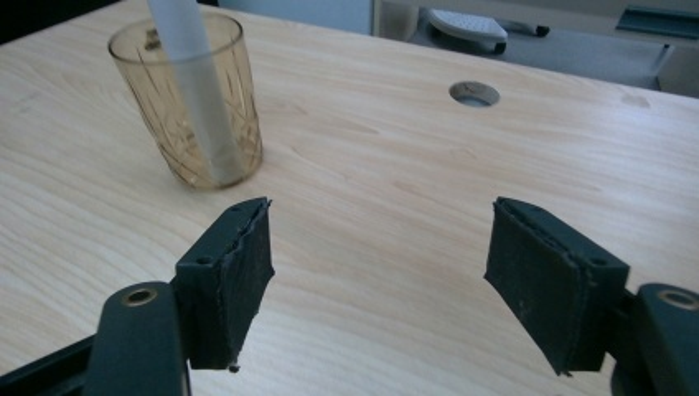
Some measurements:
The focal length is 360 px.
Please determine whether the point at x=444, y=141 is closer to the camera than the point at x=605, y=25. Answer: Yep
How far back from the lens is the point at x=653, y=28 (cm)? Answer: 104.2
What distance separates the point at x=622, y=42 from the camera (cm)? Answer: 174.7
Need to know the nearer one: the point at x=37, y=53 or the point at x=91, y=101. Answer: point at x=91, y=101
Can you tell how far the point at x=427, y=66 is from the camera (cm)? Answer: 39.7
